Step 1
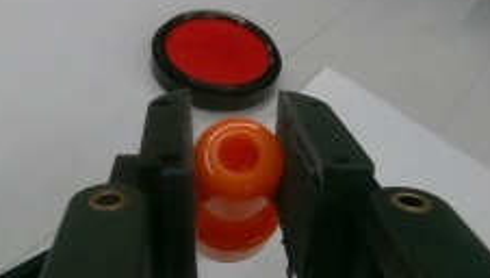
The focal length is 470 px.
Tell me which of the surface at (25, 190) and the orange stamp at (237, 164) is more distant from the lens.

The surface at (25, 190).

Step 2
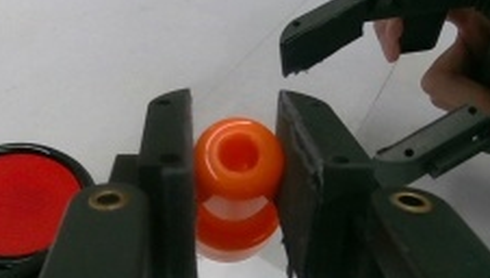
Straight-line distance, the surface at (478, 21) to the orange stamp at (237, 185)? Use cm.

19.0 cm.

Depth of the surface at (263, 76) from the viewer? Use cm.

32.8 cm.

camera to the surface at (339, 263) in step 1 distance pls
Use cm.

8.9 cm.

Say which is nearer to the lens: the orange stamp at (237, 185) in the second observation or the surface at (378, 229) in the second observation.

The surface at (378, 229) in the second observation.

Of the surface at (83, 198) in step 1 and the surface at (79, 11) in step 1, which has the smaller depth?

The surface at (83, 198) in step 1.

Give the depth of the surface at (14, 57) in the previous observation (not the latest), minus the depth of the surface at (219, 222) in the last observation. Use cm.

12.7 cm.

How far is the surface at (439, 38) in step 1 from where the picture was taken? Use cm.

32.9 cm.

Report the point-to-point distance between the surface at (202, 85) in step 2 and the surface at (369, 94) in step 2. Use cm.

12.3 cm.

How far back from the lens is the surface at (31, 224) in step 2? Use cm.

18.8 cm.

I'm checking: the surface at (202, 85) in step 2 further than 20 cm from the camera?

Yes.

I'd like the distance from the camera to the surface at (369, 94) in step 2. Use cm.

34.7 cm.

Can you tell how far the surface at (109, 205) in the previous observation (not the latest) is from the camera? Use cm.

7.7 cm.

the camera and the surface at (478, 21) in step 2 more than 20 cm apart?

Yes.

